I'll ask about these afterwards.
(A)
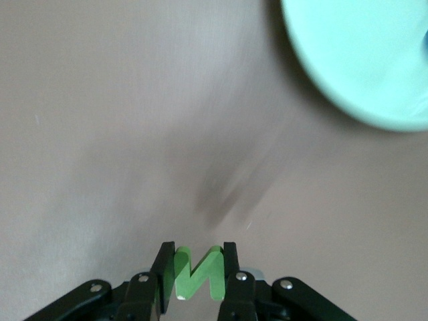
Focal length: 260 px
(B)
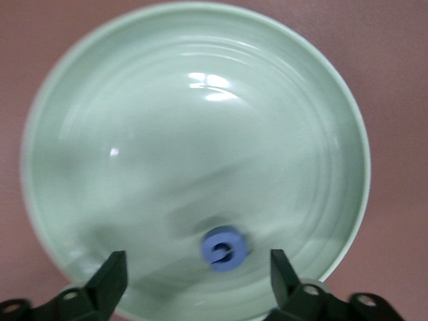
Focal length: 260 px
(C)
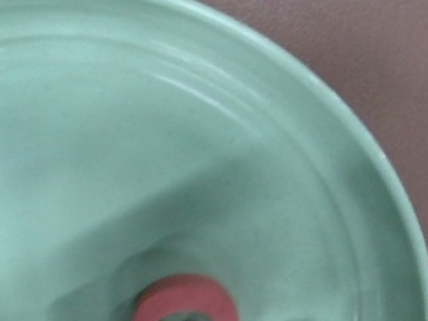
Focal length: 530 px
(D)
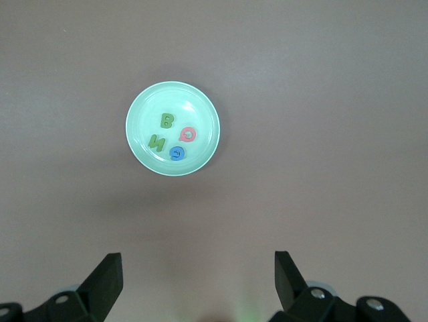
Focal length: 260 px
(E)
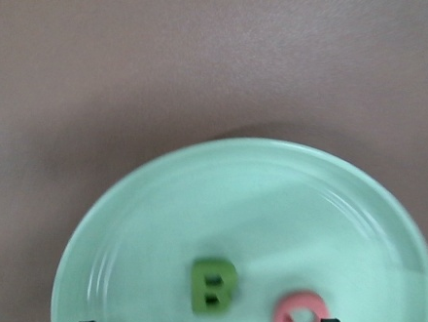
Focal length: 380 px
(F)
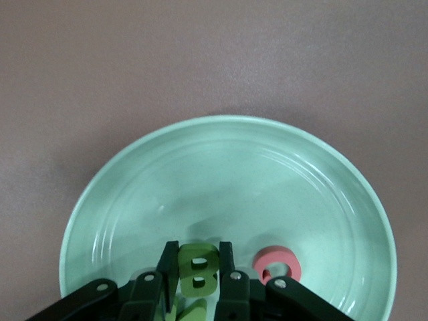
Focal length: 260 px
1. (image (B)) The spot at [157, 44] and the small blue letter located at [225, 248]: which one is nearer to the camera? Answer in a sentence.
Pretty sure it's the spot at [157, 44].
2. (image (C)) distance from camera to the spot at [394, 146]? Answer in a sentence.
It's 153mm away.
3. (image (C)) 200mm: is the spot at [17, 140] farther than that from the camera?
Nope
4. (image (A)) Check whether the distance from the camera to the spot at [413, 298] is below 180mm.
Nope
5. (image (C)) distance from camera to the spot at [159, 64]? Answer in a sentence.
The depth is 137mm.
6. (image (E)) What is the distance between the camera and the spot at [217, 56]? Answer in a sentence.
That's 190mm.
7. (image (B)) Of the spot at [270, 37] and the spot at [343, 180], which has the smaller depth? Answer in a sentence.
The spot at [270, 37] is in front.
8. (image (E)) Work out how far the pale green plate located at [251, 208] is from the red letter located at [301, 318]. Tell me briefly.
roughly 73mm
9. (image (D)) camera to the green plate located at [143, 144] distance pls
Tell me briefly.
Approximately 565mm.
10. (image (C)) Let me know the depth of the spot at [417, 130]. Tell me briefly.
153mm or so.
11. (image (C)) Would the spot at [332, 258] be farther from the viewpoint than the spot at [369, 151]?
Yep
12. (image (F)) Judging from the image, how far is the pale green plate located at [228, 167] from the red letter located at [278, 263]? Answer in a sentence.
They're about 74mm apart.
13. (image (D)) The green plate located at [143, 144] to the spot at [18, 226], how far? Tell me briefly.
Around 373mm.
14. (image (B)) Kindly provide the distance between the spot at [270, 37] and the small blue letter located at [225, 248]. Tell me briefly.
Roughly 135mm.
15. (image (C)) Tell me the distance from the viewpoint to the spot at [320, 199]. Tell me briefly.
Depth: 147mm.
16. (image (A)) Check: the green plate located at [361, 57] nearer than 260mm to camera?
Yep
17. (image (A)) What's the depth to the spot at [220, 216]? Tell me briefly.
205mm or so.
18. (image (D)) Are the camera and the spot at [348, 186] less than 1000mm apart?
Yep
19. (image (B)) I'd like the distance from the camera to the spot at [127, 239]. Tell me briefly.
Somewhere near 178mm.
